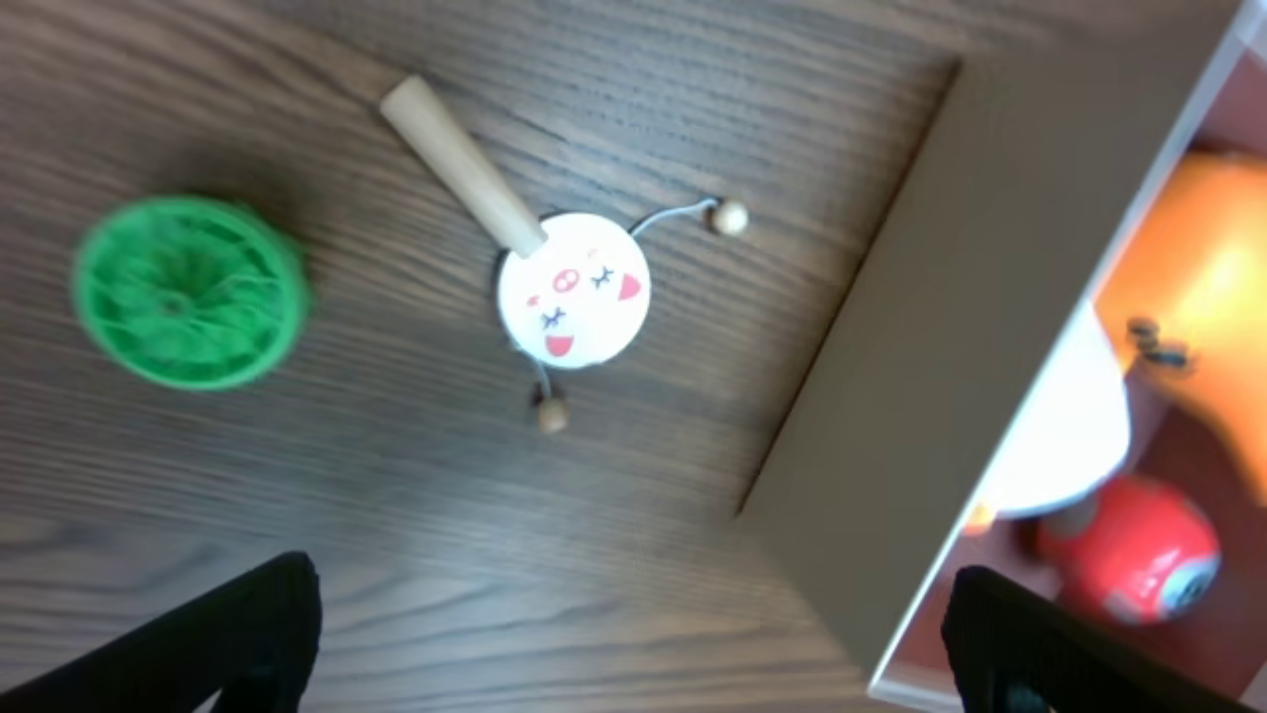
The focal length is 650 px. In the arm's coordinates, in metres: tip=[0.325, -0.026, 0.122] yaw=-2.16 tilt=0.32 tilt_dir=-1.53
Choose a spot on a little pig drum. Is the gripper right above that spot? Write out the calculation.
Little pig drum: pixel (575, 292)
Spot straight below the gripper: (531, 358)
Gap right in the image ≈ 0.013 m
Gap up in the image ≈ 0.023 m
Image right, in the arm's axes = (cos(yaw), sin(yaw)) = (cos(-2.16), sin(-2.16)) = (-0.556, -0.831)
Image up, in the arm's axes = (-sin(yaw), cos(yaw)) = (0.831, -0.556)
Move = gap right * image right + gap up * image up = 0.013 * (-0.556, -0.831) + 0.023 * (0.831, -0.556) = (0.012, -0.024) m
Goal = tip + move = (0.325, -0.026) + (0.012, -0.024) = (0.337, -0.050) m
Length of the move = sqrt(0.012^2 + (-0.024)^2) = 0.027 m
Lined up (within 0.02 m)? 0.027 >= 0.02, so no
